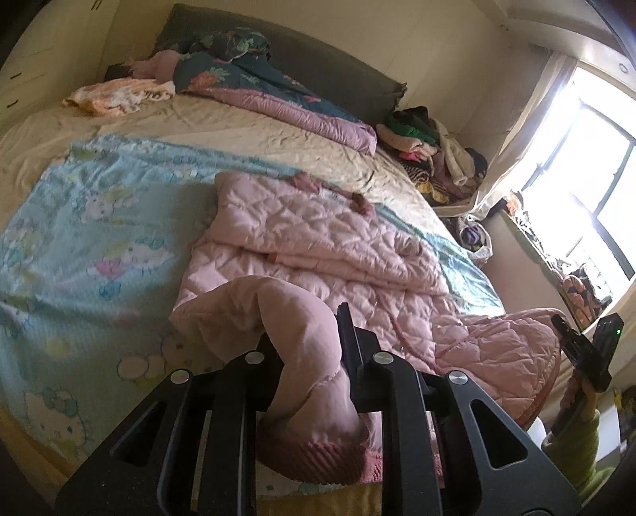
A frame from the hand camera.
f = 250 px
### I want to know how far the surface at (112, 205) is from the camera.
About 29.5 centimeters

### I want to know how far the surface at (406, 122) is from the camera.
About 168.4 centimeters

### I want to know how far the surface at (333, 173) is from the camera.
About 83.4 centimeters

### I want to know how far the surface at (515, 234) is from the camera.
About 154.8 centimeters

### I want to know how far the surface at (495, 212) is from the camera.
About 176.6 centimeters

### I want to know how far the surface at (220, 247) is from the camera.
About 31.2 centimeters

